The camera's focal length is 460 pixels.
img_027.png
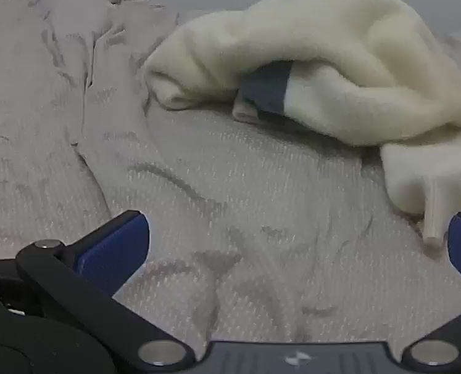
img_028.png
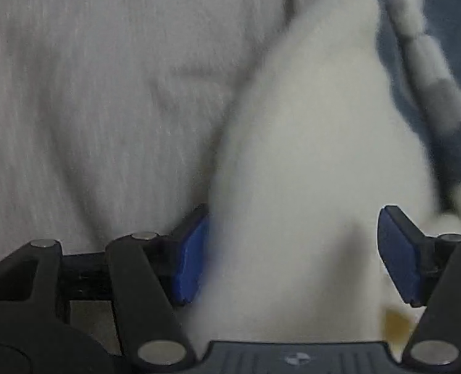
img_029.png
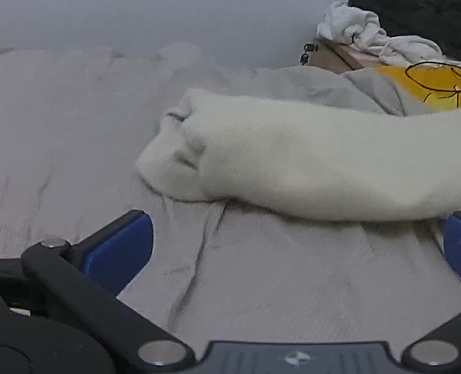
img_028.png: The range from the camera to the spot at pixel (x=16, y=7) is 5 in.
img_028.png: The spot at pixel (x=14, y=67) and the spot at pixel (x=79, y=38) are 1 in apart.
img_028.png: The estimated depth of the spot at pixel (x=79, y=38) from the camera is 6 in.
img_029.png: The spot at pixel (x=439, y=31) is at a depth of 49 in.
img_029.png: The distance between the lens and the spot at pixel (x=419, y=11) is 50 in.
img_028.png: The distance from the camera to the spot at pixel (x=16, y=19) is 5 in.
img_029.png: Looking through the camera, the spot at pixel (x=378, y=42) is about 49 in away.
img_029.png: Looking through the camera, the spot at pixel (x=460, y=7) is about 50 in away.
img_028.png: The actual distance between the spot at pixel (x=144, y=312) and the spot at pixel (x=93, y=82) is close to 4 in.
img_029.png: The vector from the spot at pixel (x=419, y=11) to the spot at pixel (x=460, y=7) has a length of 6 in.
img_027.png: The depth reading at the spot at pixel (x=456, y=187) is 14 in.
